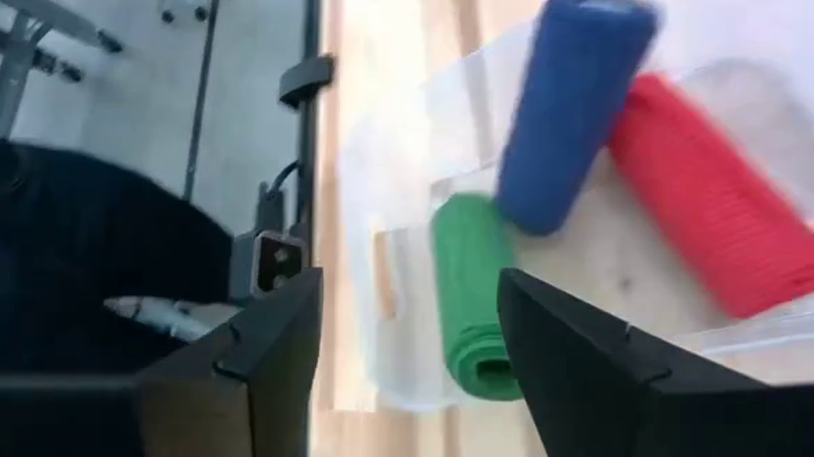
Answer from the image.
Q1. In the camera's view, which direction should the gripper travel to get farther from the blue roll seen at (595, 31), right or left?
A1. left

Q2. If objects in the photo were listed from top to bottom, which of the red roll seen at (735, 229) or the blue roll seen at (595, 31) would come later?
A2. the red roll

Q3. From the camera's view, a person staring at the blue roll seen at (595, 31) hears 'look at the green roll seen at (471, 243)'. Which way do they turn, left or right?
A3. left

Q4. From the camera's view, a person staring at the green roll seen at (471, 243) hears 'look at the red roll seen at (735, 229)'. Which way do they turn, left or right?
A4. right

